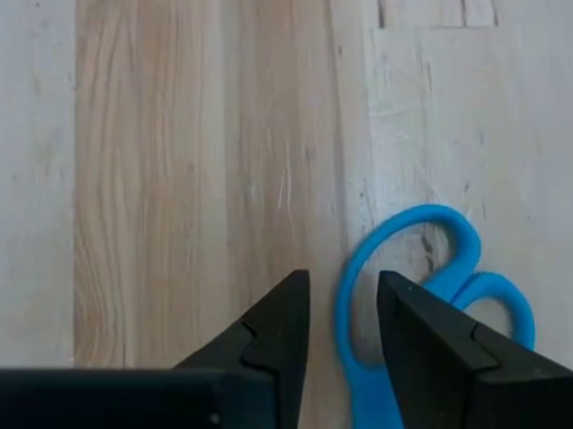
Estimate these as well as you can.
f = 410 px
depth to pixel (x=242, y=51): 5 inches
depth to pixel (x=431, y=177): 5 inches
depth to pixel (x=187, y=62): 5 inches
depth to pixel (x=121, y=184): 5 inches
